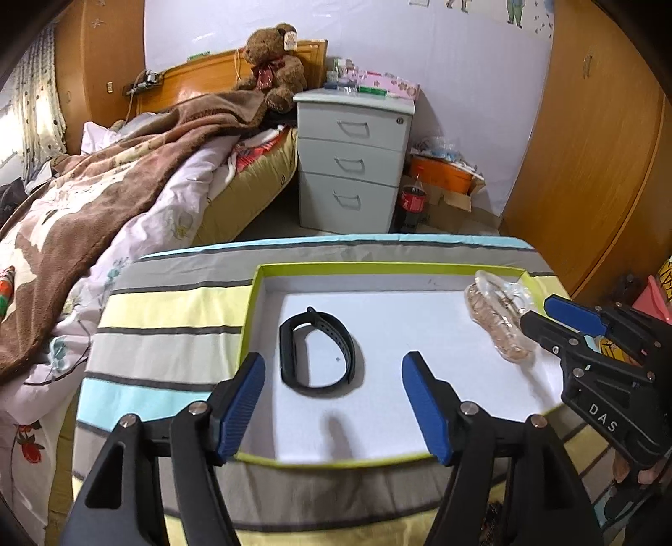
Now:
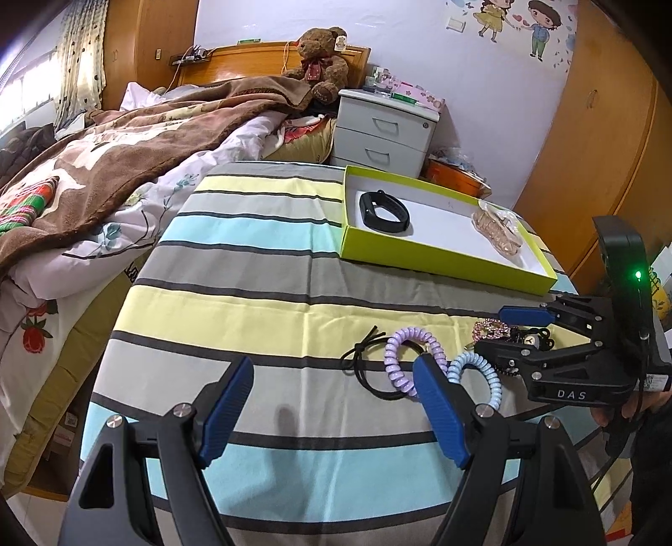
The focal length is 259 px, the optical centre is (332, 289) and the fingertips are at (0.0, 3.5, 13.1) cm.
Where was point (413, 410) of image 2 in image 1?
out of view
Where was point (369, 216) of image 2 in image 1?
[287, 377]
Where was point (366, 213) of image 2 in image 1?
[285, 366]
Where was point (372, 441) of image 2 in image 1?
out of view
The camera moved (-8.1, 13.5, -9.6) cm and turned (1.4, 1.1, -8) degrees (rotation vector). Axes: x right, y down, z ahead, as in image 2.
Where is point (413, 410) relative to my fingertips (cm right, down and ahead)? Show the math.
In image 1: out of view, so can't triangulate
Estimated depth ~ 14.8 cm
Right of the camera ~ 5.2 cm
Down from the camera ~ 7.8 cm
From the fingertips = (right, down, depth) - fingertips = (5.2, 7.8, 14.8) - (0.0, 3.5, 13.1) = (5.2, 4.3, 1.7) cm
Between the fingers? no
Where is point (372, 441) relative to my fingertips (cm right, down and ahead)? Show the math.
In image 1: out of view, so can't triangulate
Estimated depth ~ 13.1 cm
Right of the camera ~ 2.3 cm
Down from the camera ~ 8.9 cm
From the fingertips = (right, down, depth) - fingertips = (2.3, 8.9, 13.1) - (0.0, 3.5, 13.1) = (2.3, 5.4, 0.0) cm
Between the fingers? no
